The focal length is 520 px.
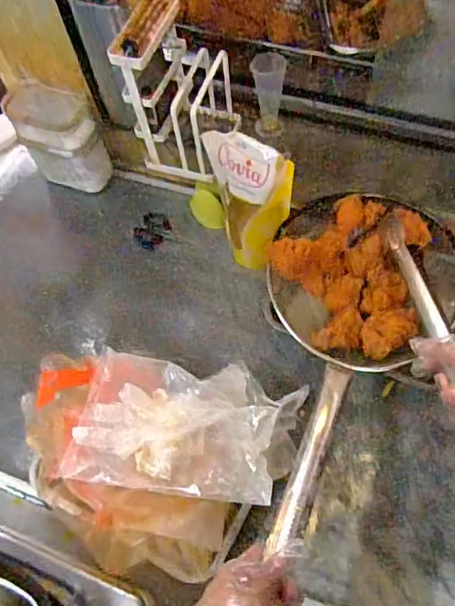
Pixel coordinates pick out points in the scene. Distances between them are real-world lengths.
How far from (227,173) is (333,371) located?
1.088 feet

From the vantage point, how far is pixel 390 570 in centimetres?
66.0

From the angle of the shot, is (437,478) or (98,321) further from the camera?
(98,321)

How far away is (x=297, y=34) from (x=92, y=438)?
2.606ft

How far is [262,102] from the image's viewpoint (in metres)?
0.908

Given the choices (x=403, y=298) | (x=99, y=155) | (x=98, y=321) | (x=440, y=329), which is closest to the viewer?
(x=440, y=329)

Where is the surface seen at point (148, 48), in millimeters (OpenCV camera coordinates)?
(-108, -351, 748)

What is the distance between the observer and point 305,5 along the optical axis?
3.140 feet

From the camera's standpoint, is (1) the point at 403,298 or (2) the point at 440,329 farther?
(1) the point at 403,298

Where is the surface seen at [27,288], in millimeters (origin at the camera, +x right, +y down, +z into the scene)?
(-335, -22, 895)

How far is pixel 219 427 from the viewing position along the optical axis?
26.55 inches

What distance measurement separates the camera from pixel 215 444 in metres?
0.667

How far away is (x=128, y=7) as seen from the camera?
2.608ft

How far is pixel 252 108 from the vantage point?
36.48 inches

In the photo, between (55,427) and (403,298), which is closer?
(55,427)

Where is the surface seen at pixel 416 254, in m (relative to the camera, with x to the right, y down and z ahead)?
(0.285, -0.072, 0.778)

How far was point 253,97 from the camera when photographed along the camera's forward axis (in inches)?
35.91

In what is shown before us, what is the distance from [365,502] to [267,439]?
0.574 feet

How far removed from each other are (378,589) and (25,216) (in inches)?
33.13

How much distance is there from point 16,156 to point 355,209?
0.732 metres

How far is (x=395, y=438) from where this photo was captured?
737mm

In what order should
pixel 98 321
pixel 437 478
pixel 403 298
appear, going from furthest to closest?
1. pixel 98 321
2. pixel 403 298
3. pixel 437 478

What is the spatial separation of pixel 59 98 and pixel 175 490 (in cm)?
68.8
